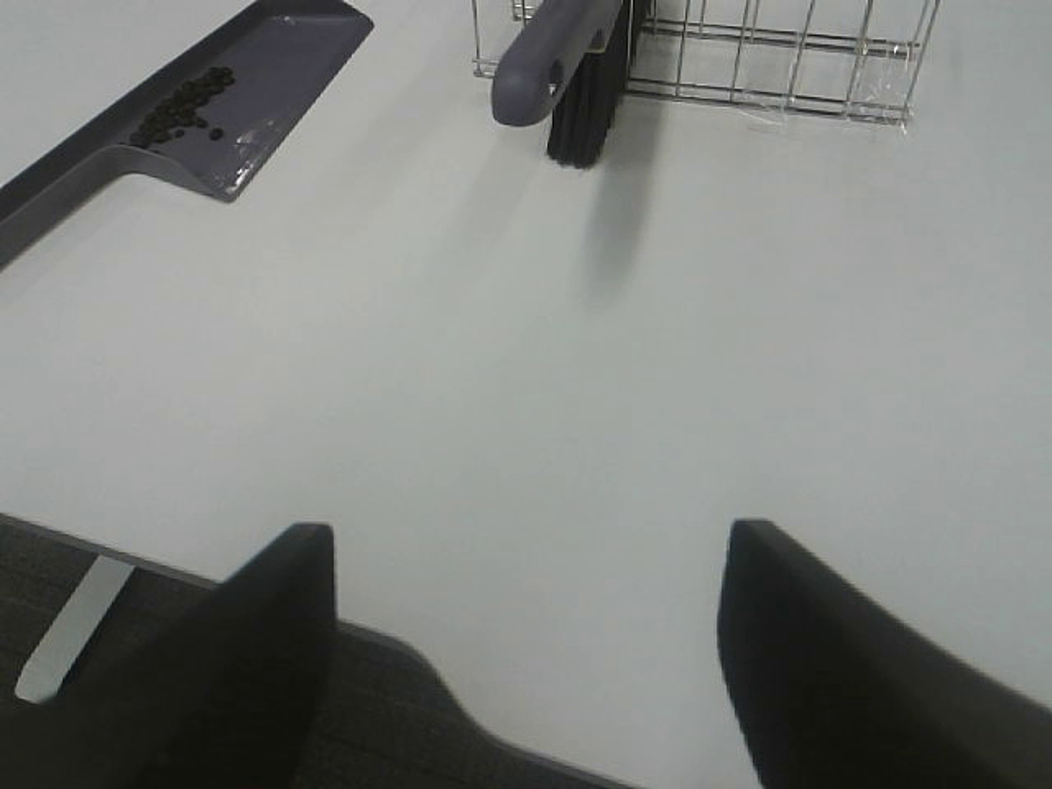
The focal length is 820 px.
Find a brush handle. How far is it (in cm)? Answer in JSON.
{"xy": [538, 64], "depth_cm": 36.6}
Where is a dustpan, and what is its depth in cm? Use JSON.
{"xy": [203, 124], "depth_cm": 58.1}
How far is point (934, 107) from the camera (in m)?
0.548
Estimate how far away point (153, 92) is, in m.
0.596
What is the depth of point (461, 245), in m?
0.492
